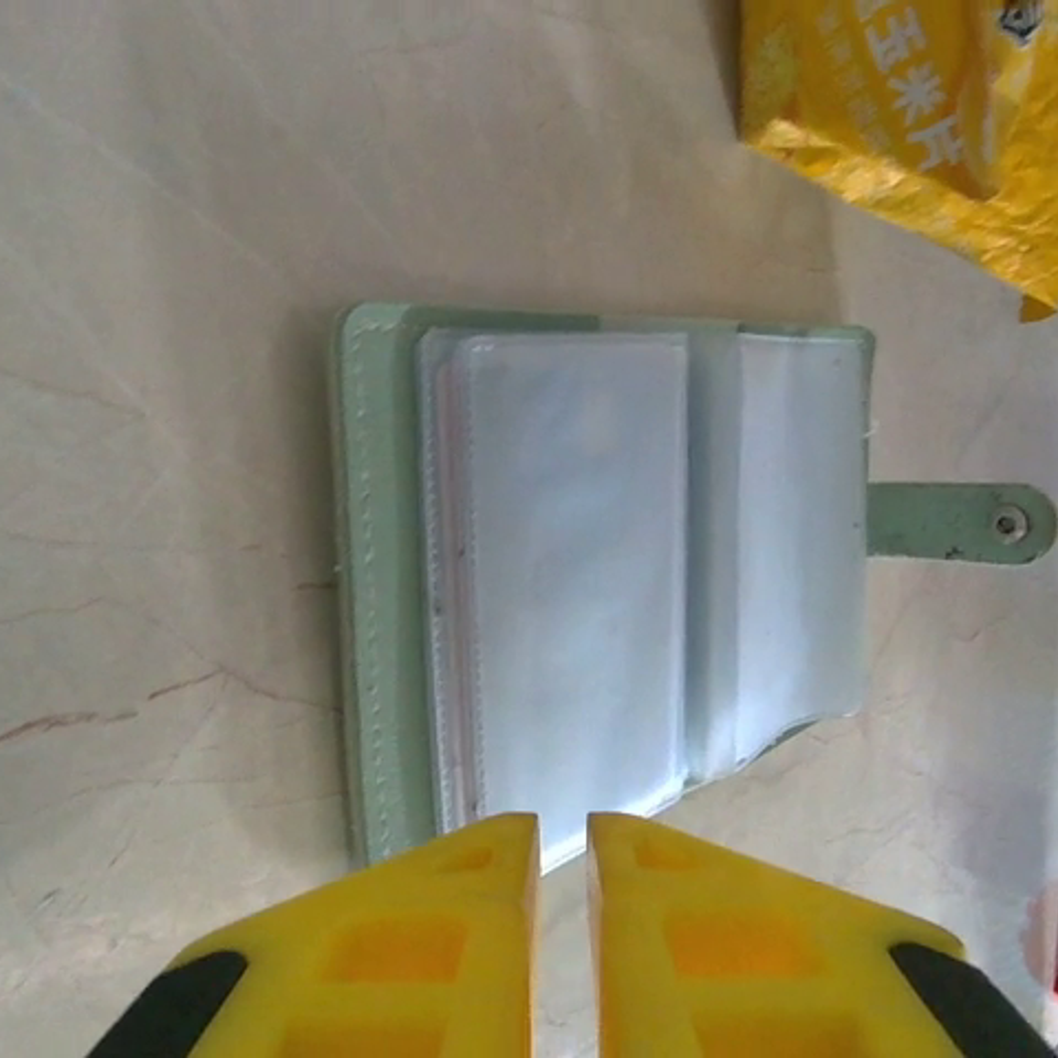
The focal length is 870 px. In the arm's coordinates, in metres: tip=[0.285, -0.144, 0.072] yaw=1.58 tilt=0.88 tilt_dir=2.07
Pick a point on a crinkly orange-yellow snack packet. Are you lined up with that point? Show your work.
Crinkly orange-yellow snack packet: pixel (953, 115)
Spot straight below the gripper: (302, 749)
Gap right in the picture: about 0.091 m
Gap up in the picture: about 0.101 m
Picture right, in the arm's axes = (cos(yaw), sin(yaw)) = (cos(1.58), sin(1.58)) = (-0.009, 1.000)
Picture up, in the arm's axes = (-sin(yaw), cos(yaw)) = (-1.000, -0.009)
Move = gap right * picture right + gap up * picture up = 0.091 * (-0.009, 1.000) + 0.101 * (-1.000, -0.009) = (-0.102, 0.090) m
New position = tip + move = (0.285, -0.144) + (-0.102, 0.090) = (0.183, -0.054) m
Length of the move = sqrt((-0.102)^2 + 0.090^2) = 0.136 m
Lined up (within 0.02 m)? 0.136 >= 0.02, so no
